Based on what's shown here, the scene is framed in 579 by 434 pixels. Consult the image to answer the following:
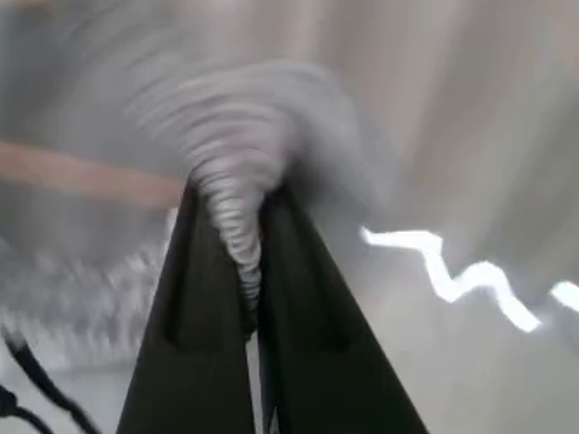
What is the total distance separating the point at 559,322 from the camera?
4.340 feet

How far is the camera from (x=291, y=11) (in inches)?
41.85

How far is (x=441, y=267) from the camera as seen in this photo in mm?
1330

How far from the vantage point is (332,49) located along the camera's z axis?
108.3 centimetres

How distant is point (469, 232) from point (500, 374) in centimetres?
29.1

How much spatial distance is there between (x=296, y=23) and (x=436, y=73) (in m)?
0.270

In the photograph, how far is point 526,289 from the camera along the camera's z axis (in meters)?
1.302

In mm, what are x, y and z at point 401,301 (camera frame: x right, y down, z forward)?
(240, 185, 1317)

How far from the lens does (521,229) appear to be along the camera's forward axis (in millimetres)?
1189

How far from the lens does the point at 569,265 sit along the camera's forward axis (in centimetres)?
122.8

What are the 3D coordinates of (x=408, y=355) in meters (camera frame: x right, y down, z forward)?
(0.239, 0.284, 1.240)

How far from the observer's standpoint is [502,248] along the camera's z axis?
1243 millimetres

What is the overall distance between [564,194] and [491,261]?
0.237 m

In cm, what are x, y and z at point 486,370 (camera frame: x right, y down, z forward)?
(39.1, 31.0, 124.3)

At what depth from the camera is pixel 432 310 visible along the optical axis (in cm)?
131.0
